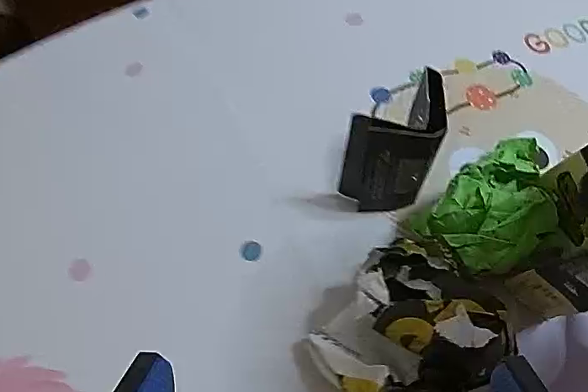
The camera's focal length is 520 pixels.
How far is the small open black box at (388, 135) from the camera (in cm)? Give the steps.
Real size ≈ 4.2 cm
Edges: (350, 119), (435, 157)
Apparent size = √((435 − 350)² + (157 − 119)²) = 93 px
Distance = focal length × real size ÷ apparent size = 520 × 4.2 ÷ 93 = 23.5 cm
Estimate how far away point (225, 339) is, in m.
0.234
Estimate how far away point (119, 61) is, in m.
0.311
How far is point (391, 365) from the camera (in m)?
0.200
